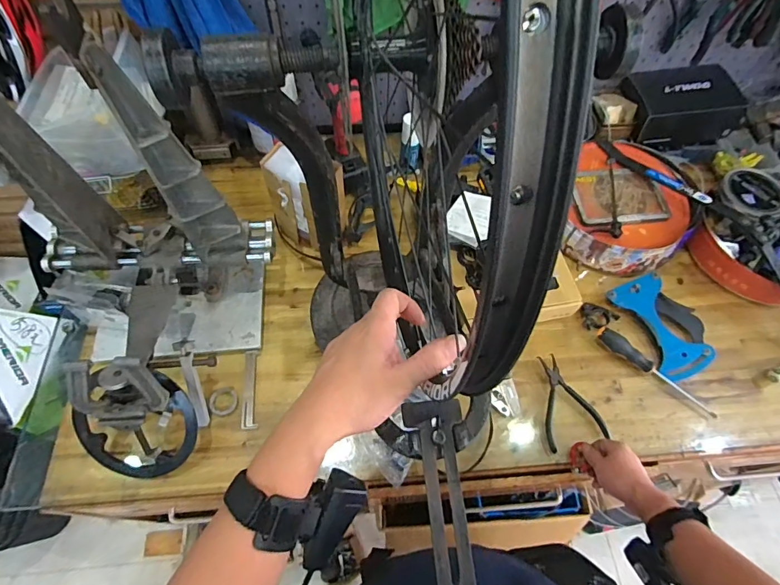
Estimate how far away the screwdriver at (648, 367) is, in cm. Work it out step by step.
Edges: (596, 334), (716, 414)
True size across the line of sight ≈ 25.1 cm
Size in the image = √((716 - 596)² + (414 - 334)²) = 144 px
Focal length ≈ 440 px
Distance from the camera = focal length × true size / size in the image = 440 × 25.1 / 144 = 76.7 cm
